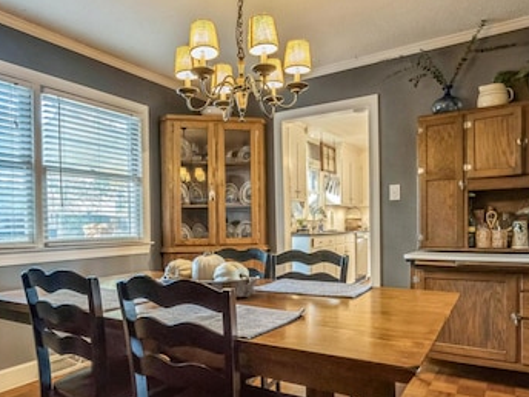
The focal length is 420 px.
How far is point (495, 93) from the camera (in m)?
2.805
